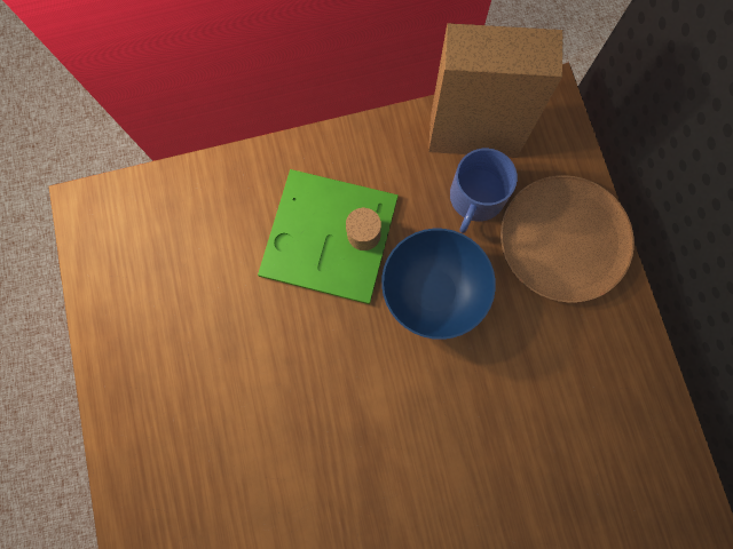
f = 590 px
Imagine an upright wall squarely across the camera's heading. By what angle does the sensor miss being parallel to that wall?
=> 77°
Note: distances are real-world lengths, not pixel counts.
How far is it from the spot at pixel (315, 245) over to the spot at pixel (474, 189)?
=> 10 inches
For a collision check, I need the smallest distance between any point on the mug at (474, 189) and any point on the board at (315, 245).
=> 3 inches
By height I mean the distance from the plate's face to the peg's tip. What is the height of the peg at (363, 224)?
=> 2 inches
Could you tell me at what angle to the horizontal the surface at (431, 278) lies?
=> 0°
